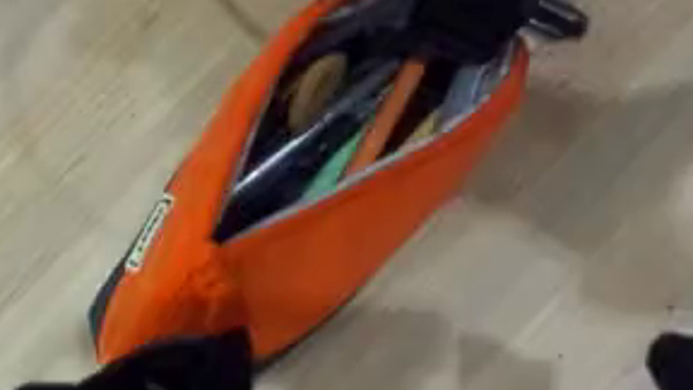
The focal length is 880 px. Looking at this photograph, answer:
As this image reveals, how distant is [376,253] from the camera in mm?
367

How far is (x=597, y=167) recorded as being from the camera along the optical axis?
44.9 cm

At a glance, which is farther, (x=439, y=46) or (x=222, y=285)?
(x=439, y=46)

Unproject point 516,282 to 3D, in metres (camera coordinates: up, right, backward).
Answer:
(-0.043, 0.081, -0.432)

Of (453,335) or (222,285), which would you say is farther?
(453,335)

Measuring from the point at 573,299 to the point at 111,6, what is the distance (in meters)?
0.270

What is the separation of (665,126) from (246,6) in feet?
0.707

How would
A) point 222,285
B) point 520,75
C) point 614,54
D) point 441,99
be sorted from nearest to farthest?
point 222,285 → point 520,75 → point 441,99 → point 614,54

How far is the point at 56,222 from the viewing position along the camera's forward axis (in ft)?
1.367

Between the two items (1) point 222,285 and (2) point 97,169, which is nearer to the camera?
(1) point 222,285

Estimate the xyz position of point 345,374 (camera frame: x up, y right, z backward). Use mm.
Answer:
(-86, -1, -415)

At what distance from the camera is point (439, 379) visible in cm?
41.9

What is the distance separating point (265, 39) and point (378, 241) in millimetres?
138

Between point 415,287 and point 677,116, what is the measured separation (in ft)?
0.511

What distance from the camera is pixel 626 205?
1.462 feet

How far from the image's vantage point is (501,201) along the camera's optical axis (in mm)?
440

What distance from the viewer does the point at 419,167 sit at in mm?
348

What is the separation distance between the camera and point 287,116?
1.318ft

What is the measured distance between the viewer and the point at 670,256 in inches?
17.42

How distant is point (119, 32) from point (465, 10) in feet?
0.575

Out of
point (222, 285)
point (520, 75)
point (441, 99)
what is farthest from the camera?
point (441, 99)

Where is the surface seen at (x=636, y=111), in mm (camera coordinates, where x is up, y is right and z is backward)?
(39, 141, -456)

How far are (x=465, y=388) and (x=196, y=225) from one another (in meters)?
0.166
